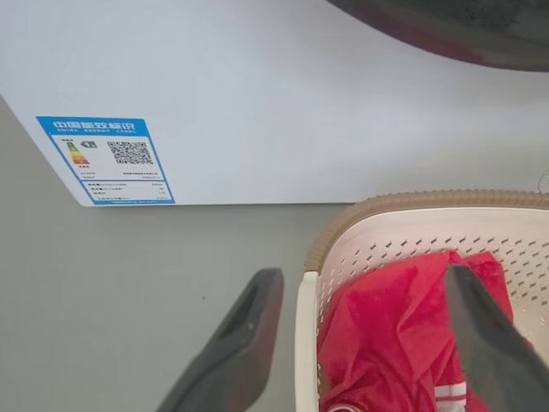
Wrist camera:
Q: What's the z-distance of the surface at <433, 324> from the camera?
A) 26.2 cm
B) 13.8 cm
A: A) 26.2 cm
Q: Camera-to-surface at <423, 28> range?
A) 9.3 cm
B) 18.4 cm
A: B) 18.4 cm
Q: At what distance from the camera does the surface at <520, 290> appear?
A) 22.7 cm
B) 33.4 cm
C) 72.6 cm
D) 49.3 cm
A: B) 33.4 cm
Q: Now find how far the surface at <116, 295> is from the surface at <433, 324>.
A) 25.6 cm
B) 41.1 cm
A: A) 25.6 cm
Q: Which of the surface at <116, 295> and the surface at <494, 218> is at the greater distance from the camera?
A) the surface at <494, 218>
B) the surface at <116, 295>
A: B) the surface at <116, 295>
Q: How far is the surface at <231, 136> from me, looking through this camera?
A) 17.4 cm
B) 29.7 cm
A: B) 29.7 cm
Q: Please report the distance between the lens and the surface at <369, 280>.
A) 28.8 cm
B) 59.6 cm
A: A) 28.8 cm
